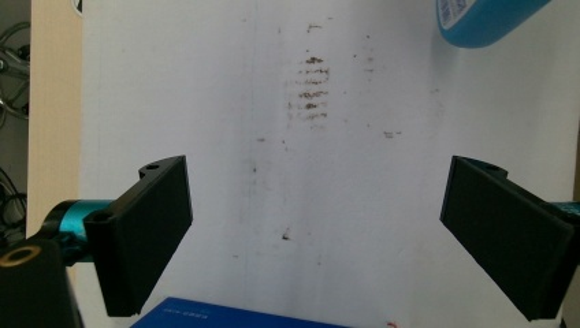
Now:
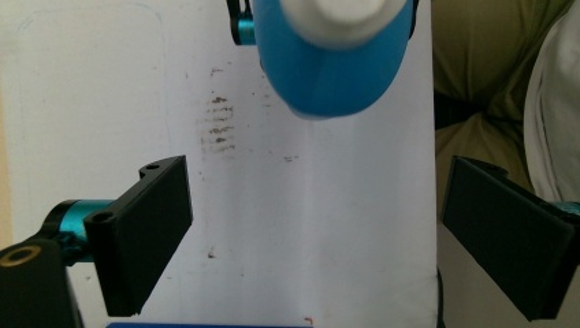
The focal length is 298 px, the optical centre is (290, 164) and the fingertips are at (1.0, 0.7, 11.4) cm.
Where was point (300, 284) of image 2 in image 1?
[387, 283]
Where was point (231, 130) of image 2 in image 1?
[325, 96]
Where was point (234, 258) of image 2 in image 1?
[312, 243]
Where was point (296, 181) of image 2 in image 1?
[395, 160]
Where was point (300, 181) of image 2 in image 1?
[400, 161]
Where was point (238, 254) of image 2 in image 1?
[317, 239]
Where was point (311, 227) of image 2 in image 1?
[408, 217]
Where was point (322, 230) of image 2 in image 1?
[421, 221]
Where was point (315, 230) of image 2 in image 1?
[412, 220]
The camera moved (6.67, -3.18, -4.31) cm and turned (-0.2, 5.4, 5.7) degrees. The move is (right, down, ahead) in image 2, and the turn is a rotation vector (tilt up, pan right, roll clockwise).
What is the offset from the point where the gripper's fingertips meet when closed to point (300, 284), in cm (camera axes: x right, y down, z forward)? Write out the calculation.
Same point in image 1: (387, 283)
Lens distortion: small
With the camera's turn undone = (387, 283) rotated by (0.2, -5.4, -5.7) degrees = (368, 270)
Disparity in x = 368 - 300 = 68 px
Pixels from centre = 368 - 290 = 78 px
Depth = (focal length * move right - pixels from centre * move ahead) / disparity = (298 * 6.67 - 78 * (-4.31)) / 68 = (1987.66 - (-336.18)) / 68 = 2323.84 / 68 = 34.2 cm
Right of the camera ~ 1.2 cm
Down from the camera ~ 14.0 cm
Offset = (right, down, depth) - fingertips = (1.2, 14.0, 34.2) - (1.0, 0.7, 11.4) = (0.2, 13.3, 22.8) cm
If I closed now, would that point be between the fingertips? no
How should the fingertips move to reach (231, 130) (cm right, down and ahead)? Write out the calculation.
Same point in image 1: (325, 96)
Lens distortion: small
With the camera's turn undone = (325, 96) rotated by (0.2, -5.4, -5.7) degrees = (290, 94)
Disparity in x = 290 - 231 = 59 px
Pixels from centre = 290 - 290 = 0 px
Depth = (focal length * move right - pixels from centre * move ahead) / disparity = (298 * 6.67 - 0 * (-4.31)) / 59 = (1987.66 - 0) / 59 = 1987.66 / 59 = 33.7 cm
Right of the camera = (x - centre x) * depth / focal length = (231 - 290) * 33.7 / 298 = -6.7 cm
Down from the camera = (y - centre y) * depth / focal length = (130 - 164) * 33.7 / 298 = -3.8 cm
Offset = (right, down, depth) - fingertips = (-6.7, -3.8, 33.7) - (1.0, 0.7, 11.4) = (-7.7, -4.5, 22.3) cm
If I closed now, would that point be between the fingertips? no
